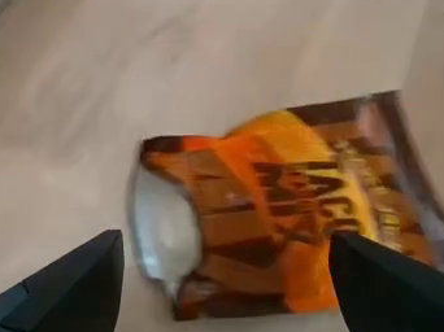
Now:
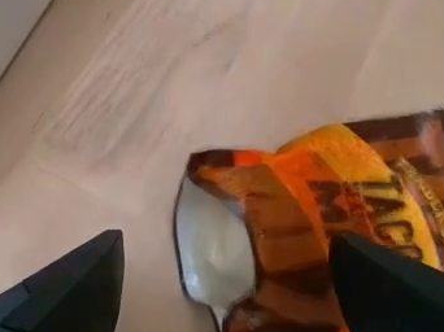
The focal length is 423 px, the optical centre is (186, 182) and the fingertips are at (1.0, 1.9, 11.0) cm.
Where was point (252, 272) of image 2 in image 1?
[198, 247]
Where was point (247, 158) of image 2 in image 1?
[194, 144]
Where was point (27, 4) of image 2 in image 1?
out of view
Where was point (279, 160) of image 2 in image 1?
[226, 144]
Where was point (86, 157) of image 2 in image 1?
[44, 148]
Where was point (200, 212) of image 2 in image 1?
[152, 195]
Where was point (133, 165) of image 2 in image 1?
[89, 153]
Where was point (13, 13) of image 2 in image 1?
out of view
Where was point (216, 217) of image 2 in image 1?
[166, 199]
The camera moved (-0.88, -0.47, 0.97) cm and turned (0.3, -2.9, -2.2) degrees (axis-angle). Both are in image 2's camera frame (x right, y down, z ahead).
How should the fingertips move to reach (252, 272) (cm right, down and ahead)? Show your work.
Same point in image 1: (198, 247)
Lens distortion: small
With the camera's turn undone = (198, 247) rotated by (-0.3, 2.9, 2.2) degrees = (217, 250)
Shift in x = 217 - 252 = -35 px
Pixels from centre = 217 - 186 = 31 px
Depth = (focal length * move right - pixels from centre * move ahead) / shift = (423 * (-0.88) - 31 * 0.97) / (-35) = (-372.24 - 30.07) / (-35) = -402.31 / (-35) = 11.5 cm
Right of the camera = (x - centre x) * depth / focal length = (252 - 186) * 11.5 / 423 = 1.8 cm
Down from the camera = (y - centre y) * depth / focal length = (272 - 182) * 11.5 / 423 = 2.4 cm
From the fingertips = (right, down, depth) - fingertips = (1.8, 2.4, 11.5) - (1.0, 1.9, 11.0) = (0.8, 0.5, 0.5) cm
Would the fingertips close on that exact spot? yes
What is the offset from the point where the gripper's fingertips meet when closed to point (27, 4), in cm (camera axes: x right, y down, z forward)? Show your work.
Same point in image 1: out of view, so can't triangulate
Estimated depth: about 13.9 cm
Right of the camera = (x - centre x) * depth / focal length = (27 - 186) * 13.9 / 423 = -5.2 cm
Down from the camera = (y - centre y) * depth / focal length = (4 - 182) * 13.9 / 423 = -5.8 cm
From the fingertips = (right, down, depth) - fingertips = (-5.2, -5.8, 13.9) - (1.0, 1.9, 11.0) = (-6.2, -7.7, 2.9) cm
Would the fingertips close on that exact spot? no
